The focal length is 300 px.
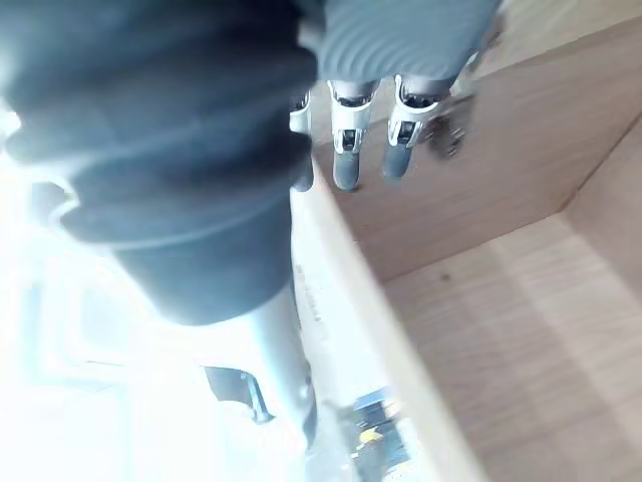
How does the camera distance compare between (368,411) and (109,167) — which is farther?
(368,411)

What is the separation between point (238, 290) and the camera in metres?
0.08

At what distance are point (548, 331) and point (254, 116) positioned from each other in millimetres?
465

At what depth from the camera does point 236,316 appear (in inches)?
3.23

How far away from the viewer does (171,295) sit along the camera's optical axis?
0.07 metres

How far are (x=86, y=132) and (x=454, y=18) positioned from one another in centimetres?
8.4

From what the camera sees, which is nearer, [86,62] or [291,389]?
[86,62]

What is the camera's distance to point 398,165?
0.16m

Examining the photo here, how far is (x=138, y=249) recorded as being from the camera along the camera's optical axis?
60 mm

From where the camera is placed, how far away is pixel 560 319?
37.7 centimetres

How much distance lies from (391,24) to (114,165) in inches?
2.60

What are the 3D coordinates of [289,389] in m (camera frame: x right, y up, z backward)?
(-0.011, -0.064, -0.143)

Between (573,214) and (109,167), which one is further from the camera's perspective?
(573,214)

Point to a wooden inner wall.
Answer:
(503,142)

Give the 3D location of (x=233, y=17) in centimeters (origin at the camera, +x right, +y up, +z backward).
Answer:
(-0.9, 2.6, -3.3)

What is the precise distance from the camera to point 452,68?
87 mm

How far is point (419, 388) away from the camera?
172mm
